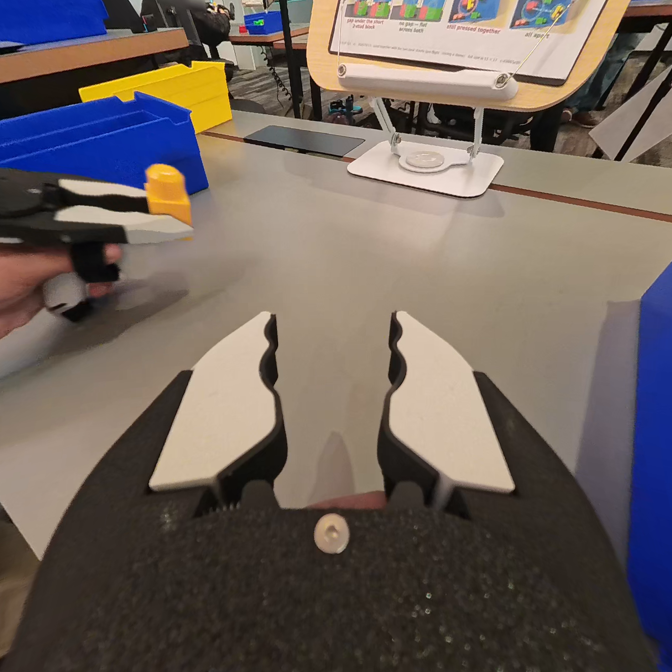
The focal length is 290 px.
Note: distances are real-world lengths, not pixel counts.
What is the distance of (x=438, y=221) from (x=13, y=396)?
47.2 cm

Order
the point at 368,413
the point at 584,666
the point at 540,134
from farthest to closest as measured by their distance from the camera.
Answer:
1. the point at 540,134
2. the point at 368,413
3. the point at 584,666

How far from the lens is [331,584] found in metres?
0.044

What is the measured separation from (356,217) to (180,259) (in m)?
0.233

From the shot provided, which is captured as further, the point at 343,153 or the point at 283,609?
the point at 343,153

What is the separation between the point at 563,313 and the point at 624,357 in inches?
2.17

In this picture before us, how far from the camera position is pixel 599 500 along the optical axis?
0.172m

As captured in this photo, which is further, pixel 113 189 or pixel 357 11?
pixel 357 11

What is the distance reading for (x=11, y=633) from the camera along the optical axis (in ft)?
0.632

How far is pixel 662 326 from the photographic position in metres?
0.213

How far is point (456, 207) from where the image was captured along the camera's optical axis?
0.395 meters

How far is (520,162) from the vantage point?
0.474m

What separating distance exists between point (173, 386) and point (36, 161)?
0.428m

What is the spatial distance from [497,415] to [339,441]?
0.143 m

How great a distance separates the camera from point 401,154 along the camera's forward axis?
1.634 ft

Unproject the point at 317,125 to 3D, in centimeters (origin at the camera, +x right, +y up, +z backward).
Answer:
(-4.2, 48.2, -65.4)

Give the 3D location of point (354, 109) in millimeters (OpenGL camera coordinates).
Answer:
(194, 2381, -3002)

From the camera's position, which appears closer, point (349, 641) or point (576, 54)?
point (349, 641)

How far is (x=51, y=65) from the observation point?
546 millimetres

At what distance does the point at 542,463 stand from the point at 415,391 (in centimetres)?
3.2

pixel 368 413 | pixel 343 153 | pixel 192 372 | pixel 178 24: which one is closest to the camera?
pixel 192 372

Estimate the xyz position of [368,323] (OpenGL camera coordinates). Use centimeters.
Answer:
(3.1, 1.2, -27.1)

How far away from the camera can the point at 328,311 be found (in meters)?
0.284
